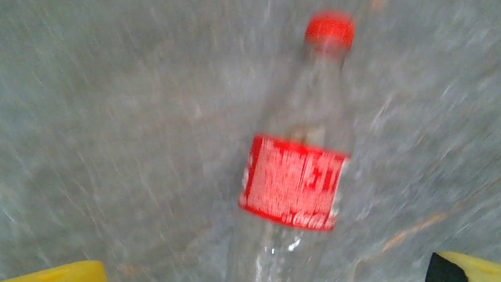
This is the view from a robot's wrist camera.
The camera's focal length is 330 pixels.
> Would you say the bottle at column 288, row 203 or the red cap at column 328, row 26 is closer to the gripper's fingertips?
bottle
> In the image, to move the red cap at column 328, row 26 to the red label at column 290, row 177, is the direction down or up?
down
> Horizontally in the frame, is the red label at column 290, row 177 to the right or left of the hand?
right
